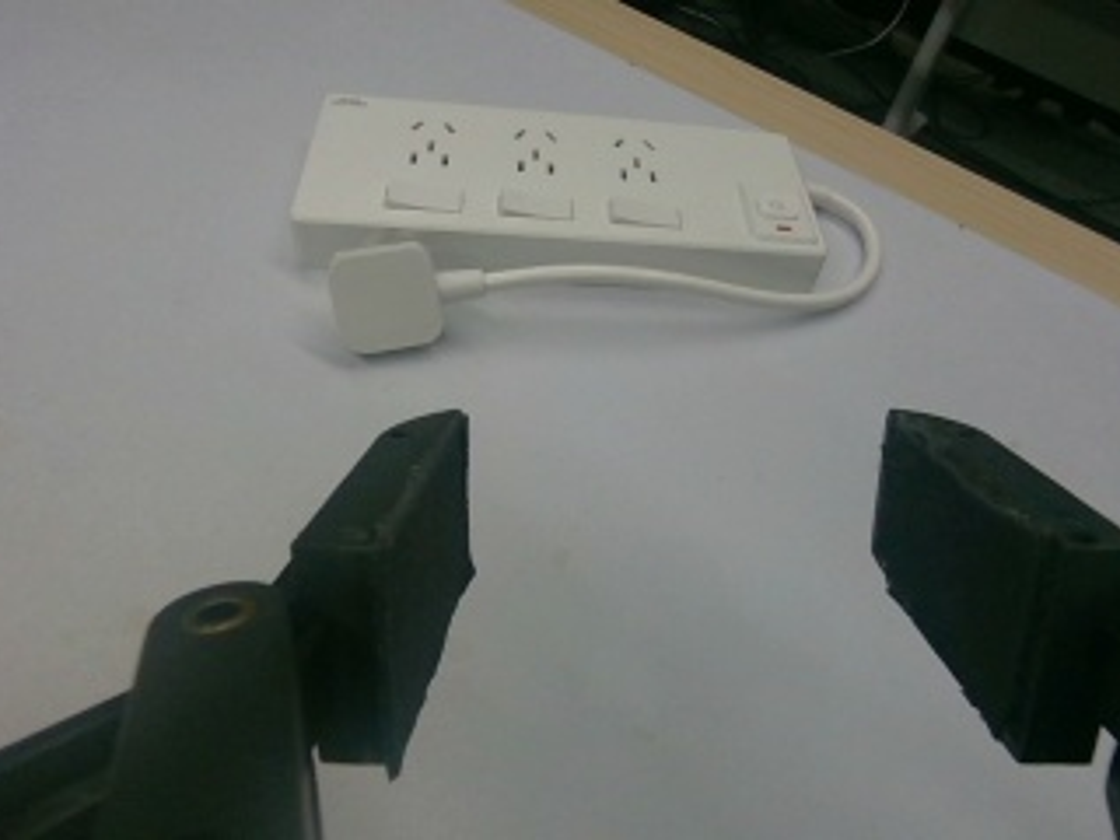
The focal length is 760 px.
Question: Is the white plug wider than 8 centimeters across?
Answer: No.

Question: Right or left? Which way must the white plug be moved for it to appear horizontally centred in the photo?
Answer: Right.

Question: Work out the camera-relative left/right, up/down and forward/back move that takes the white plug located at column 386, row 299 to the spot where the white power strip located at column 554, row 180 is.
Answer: 5.5 centimeters right, 5.8 centimeters up and 5.3 centimeters forward.

